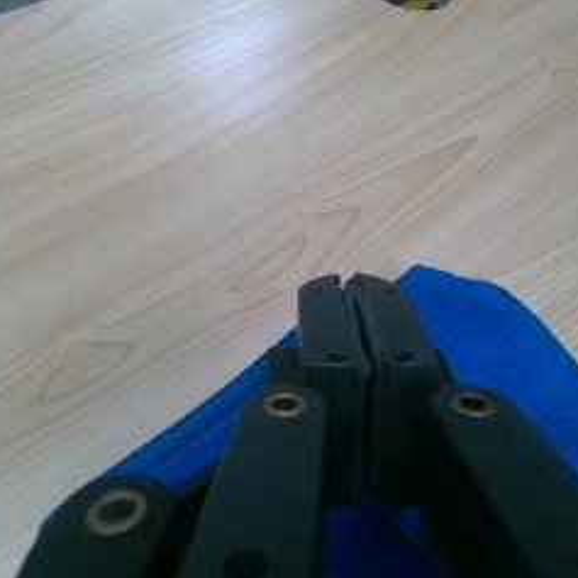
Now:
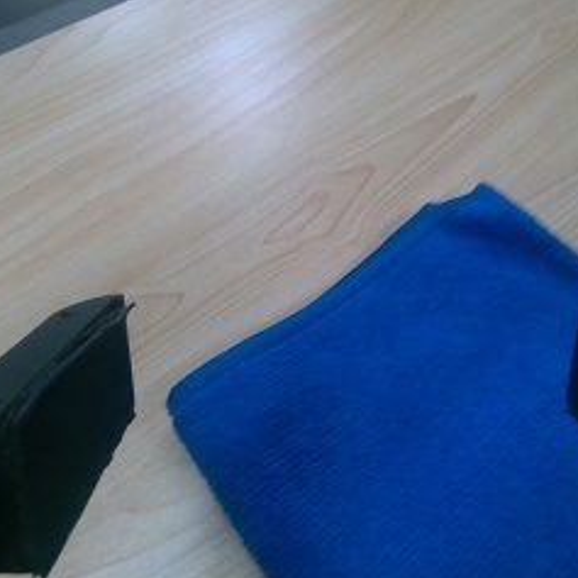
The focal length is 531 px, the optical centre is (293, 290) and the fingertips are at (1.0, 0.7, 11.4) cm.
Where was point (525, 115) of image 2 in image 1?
[525, 167]
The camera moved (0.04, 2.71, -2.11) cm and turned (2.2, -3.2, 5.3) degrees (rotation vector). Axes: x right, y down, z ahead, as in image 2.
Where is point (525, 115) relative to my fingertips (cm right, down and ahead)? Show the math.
In image 1: (525, 167)
Lens distortion: small
With the camera's turn undone = (525, 167) rotated by (-2.2, 3.2, -5.3) degrees = (547, 163)
Disparity in y = 163 - 115 = 48 px
Pixels from centre = 163 - 290 = -127 px
Depth = (focal length × move down - pixels from centre × move ahead) / disparity = (531 × 2.71 - (-127) × (-2.11)) / 48 = (1439.01 - 267.97) / 48 = 1171.04 / 48 = 24.4 cm
Right of the camera = (x - centre x) × depth / focal length = (525 - 293) × 24.4 / 531 = 10.7 cm
Down from the camera = (y - centre y) × depth / focal length = (115 - 290) × 24.4 / 531 = -8.0 cm
Offset = (right, down, depth) - fingertips = (10.7, -8.0, 24.4) - (1.0, 0.7, 11.4) = (9.7, -8.7, 13.0) cm
If I closed now, would that point be between the fingertips? no
